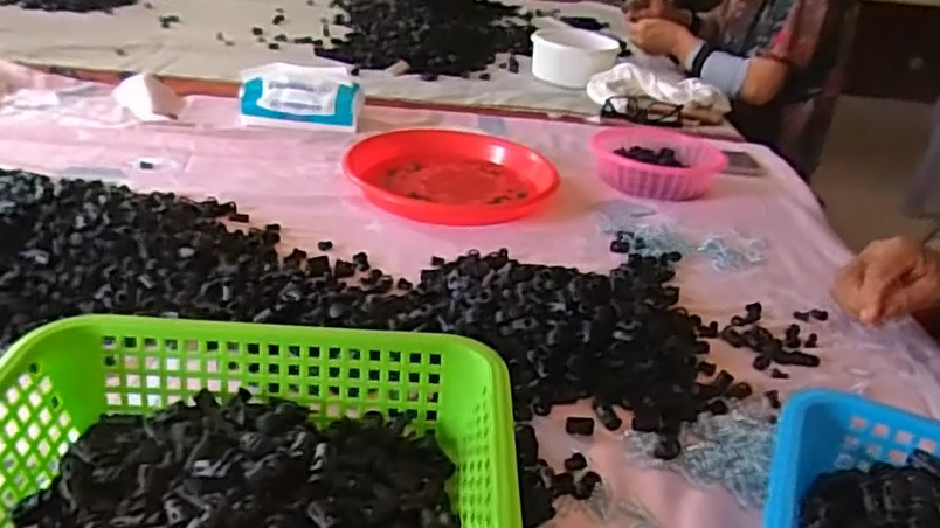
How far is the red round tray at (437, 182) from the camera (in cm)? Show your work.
Edge pixels: (345, 175), (559, 175)
Actual size ≈ 26.5 cm
Size in the image = 559 - 345 = 214 px
Focal length ≈ 760 px
Depth = focal length × actual size / size in the image = 760 × 26.5 / 214 = 94.1 cm
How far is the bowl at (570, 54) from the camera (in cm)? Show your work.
Edge pixels: (532, 45), (620, 52)
Actual size ≈ 16.6 cm
Size in the image = √((620 - 532)² + (52 - 45)²) = 88 px
Depth = focal length × actual size / size in the image = 760 × 16.6 / 88 = 143.4 cm
